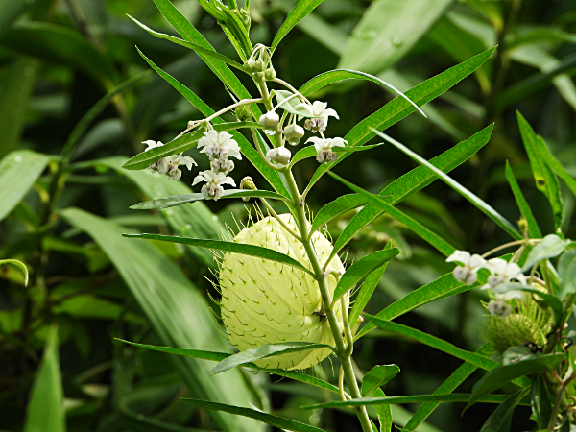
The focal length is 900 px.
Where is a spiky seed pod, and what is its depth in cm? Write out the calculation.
Pixel: (276, 295)
Endpoints: (261, 220), (294, 368)
Size in pixels = sqrt((294 - 261)^2 + (368 - 220)^2) = 152 px
Actual size: about 7.0 cm
Distance from the camera = focal length * actual size / size in pixels = 900 * 7.0 / 152 = 41.4 cm
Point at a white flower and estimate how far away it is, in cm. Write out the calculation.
Pixel: (503, 273)
Endpoints: (490, 272), (521, 273)
Size in pixels = sqrt((521 - 490)^2 + (273 - 272)^2) = 31 px
Actual size: about 1.2 cm
Distance from the camera = focal length * actual size / size in pixels = 900 * 1.2 / 31 = 34.8 cm
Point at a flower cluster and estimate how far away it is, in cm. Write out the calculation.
Pixel: (492, 280)
Endpoints: (452, 253), (522, 299)
Size in pixels = sqrt((522 - 452)^2 + (299 - 253)^2) = 84 px
Actual size: about 3.1 cm
Distance from the camera = focal length * actual size / size in pixels = 900 * 3.1 / 84 = 33.2 cm
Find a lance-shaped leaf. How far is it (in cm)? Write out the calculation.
Pixel: (252, 366)
Endpoints: (116, 339), (337, 387)
Size in pixels = sqrt((337 - 116)^2 + (387 - 339)^2) = 226 px
Actual size: about 10.4 cm
Distance from the camera = focal length * actual size / size in pixels = 900 * 10.4 / 226 = 41.4 cm
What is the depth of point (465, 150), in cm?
39.2
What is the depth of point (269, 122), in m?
0.357
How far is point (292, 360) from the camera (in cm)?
41.9
